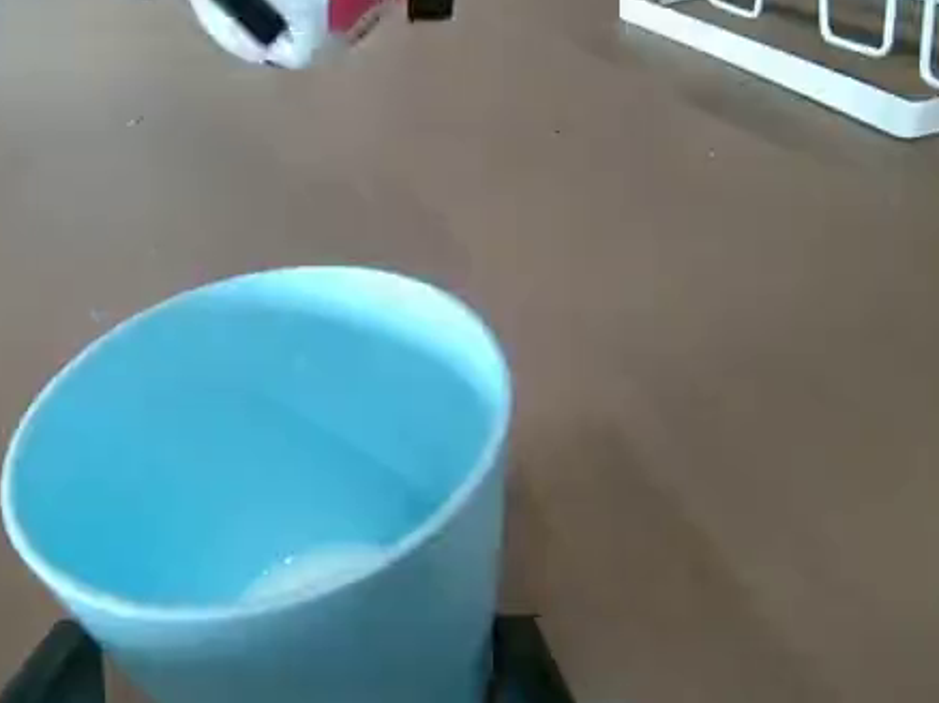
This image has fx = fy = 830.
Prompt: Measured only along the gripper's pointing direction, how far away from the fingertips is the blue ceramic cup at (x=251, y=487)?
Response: 0.017 metres from the fingertips.

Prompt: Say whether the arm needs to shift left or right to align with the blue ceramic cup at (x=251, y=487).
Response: I'd say left.

